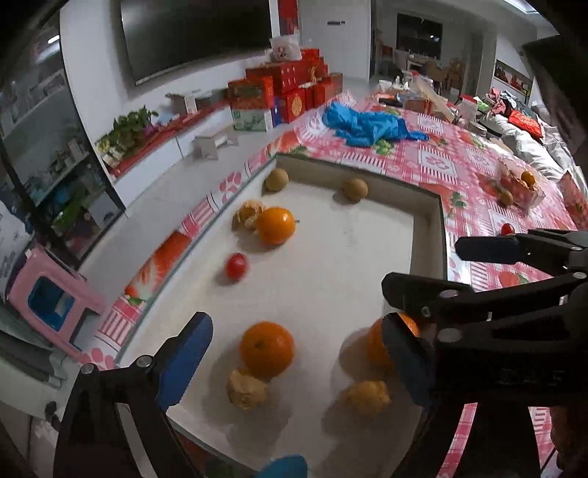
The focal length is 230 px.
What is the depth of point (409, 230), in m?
0.224
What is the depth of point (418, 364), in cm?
6.0
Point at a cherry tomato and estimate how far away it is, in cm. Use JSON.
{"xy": [235, 267], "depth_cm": 18.7}
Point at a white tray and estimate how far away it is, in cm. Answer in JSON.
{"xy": [317, 284], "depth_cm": 19.1}
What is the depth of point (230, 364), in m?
0.151
